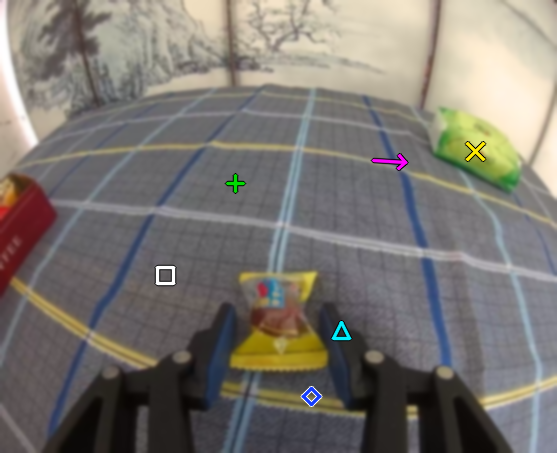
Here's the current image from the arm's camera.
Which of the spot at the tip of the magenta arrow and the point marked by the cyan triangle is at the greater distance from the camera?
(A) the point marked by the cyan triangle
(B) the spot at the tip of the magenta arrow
(B)
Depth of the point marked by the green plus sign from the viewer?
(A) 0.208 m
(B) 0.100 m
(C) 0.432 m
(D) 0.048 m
(A)
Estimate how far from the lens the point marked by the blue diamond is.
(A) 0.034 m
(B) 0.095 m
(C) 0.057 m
(B)
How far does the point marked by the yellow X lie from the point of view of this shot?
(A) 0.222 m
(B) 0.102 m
(A)
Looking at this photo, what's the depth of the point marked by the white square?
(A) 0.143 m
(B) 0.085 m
(A)
